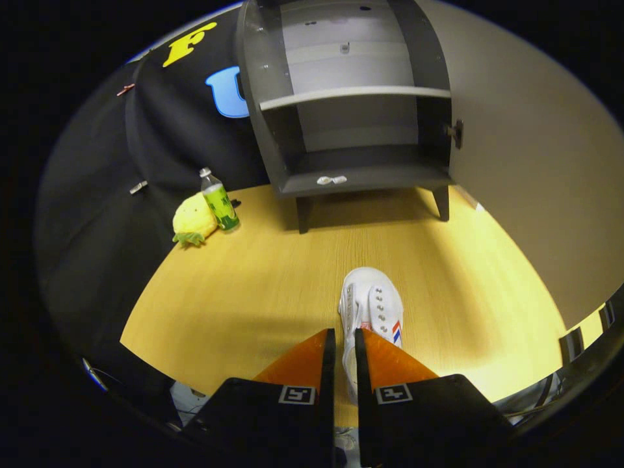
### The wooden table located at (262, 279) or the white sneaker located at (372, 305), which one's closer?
The white sneaker.

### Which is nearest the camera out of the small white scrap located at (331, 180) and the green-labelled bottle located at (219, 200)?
The small white scrap.

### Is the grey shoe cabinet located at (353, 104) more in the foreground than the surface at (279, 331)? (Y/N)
N.

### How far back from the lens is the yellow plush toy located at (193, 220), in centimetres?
51.2 centimeters.

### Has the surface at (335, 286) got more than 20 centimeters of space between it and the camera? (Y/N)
Y.

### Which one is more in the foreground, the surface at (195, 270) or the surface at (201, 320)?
The surface at (201, 320).

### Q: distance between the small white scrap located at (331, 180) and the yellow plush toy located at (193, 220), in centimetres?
38.3 centimeters.

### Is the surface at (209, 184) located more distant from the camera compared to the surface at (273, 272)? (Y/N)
Y.

